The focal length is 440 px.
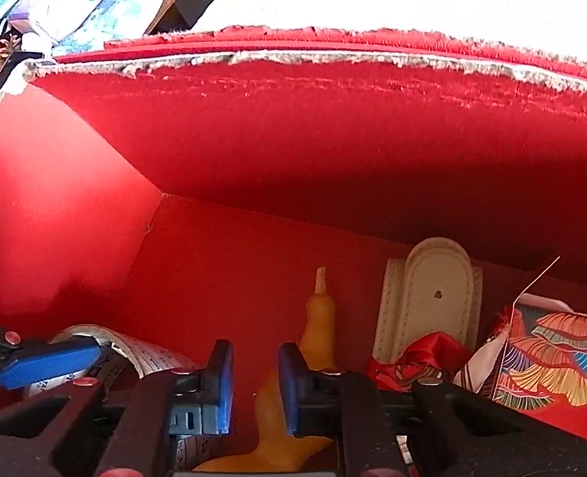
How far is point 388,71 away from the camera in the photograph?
0.355 ft

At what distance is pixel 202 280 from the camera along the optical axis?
0.24 m

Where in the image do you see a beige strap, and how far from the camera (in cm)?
(435, 296), 17.6 cm

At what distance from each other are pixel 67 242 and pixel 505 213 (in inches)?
8.05

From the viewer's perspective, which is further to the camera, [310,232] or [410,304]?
[310,232]

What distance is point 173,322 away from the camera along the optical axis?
24.0 cm

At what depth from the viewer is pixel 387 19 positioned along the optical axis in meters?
0.28

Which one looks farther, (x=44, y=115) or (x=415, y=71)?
(x=44, y=115)

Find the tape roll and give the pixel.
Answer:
(149,356)

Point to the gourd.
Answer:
[319, 326]

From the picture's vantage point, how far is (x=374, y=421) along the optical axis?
74 mm

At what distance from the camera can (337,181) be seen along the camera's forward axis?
0.18 meters

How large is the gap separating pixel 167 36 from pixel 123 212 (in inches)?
5.36

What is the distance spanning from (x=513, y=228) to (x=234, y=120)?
11.7 cm

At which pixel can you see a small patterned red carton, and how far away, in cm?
(584, 368), 13.5 cm

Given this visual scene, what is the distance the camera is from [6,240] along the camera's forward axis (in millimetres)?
173

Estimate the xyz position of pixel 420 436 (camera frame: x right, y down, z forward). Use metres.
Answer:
(0.026, 0.039, 0.080)

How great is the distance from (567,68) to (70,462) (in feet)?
0.45

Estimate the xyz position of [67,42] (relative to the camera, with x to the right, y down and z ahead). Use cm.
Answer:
(-24.6, -22.0, 41.2)

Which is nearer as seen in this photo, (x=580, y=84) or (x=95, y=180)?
(x=580, y=84)

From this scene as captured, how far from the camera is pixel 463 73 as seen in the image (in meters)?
0.10
